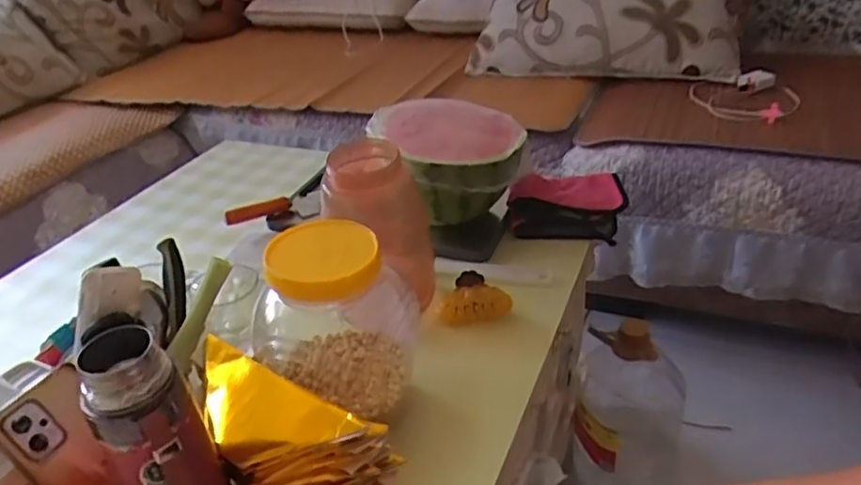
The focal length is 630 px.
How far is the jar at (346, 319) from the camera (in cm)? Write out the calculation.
Endpoints: (354, 221), (354, 414)
True span ≈ 17.8 cm
Span in pixels = 414 - 221 = 193 px
Distance from the camera = focal length × true span / span in pixels = 630 × 17.8 / 193 = 58.1 cm
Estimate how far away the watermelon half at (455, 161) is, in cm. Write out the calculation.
Endpoints: (366, 133), (527, 133)
True span ≈ 21.8 cm
Span in pixels = 527 - 366 = 161 px
Distance from the camera = focal length × true span / span in pixels = 630 × 21.8 / 161 = 85.3 cm
